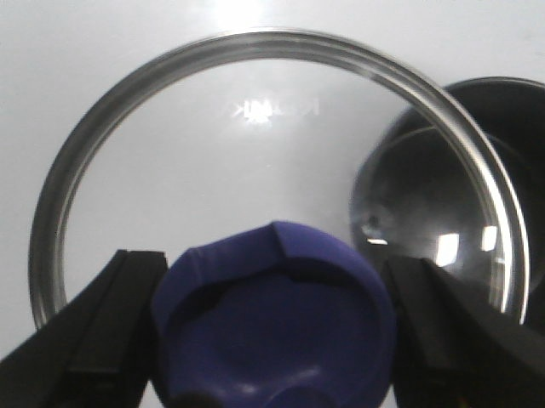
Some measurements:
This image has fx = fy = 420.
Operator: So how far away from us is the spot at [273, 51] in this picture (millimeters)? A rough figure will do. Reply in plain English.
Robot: Estimated at 154 mm.
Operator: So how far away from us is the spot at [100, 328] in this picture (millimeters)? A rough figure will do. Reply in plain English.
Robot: Estimated at 82 mm.
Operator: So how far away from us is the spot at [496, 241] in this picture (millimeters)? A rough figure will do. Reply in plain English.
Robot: Estimated at 163 mm.
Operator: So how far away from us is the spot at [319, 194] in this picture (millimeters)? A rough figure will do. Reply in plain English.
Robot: Estimated at 337 mm.
